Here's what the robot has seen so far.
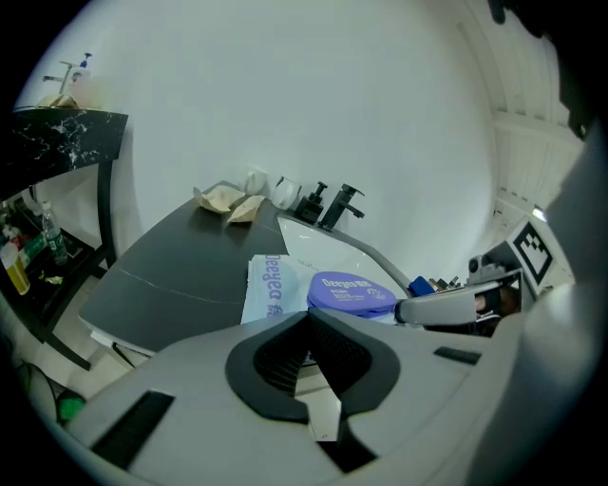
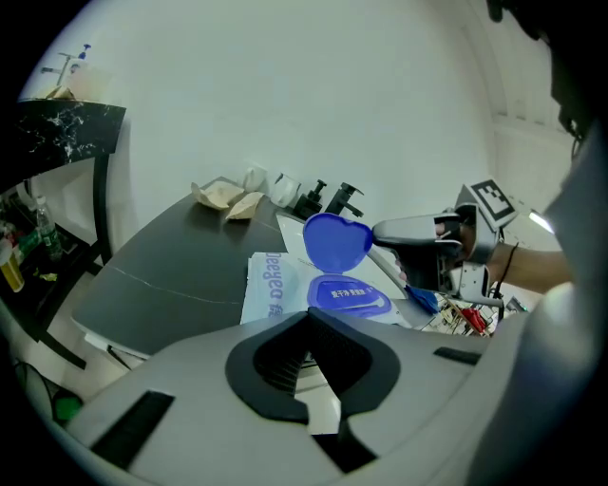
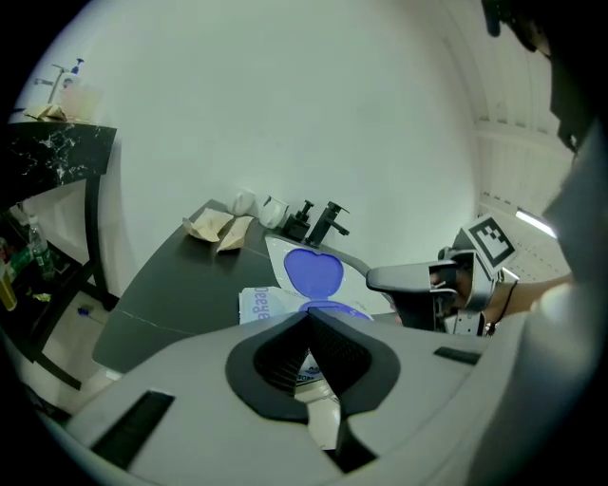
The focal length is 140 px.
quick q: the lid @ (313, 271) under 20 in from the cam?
Yes

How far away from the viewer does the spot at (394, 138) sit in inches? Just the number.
20.6

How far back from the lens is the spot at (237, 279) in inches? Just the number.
7.3

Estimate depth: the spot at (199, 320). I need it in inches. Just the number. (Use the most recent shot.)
4.2

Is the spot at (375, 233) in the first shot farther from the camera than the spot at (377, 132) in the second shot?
Yes

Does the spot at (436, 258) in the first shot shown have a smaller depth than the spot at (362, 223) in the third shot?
No

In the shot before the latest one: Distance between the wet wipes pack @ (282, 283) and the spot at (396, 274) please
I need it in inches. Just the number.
24.3

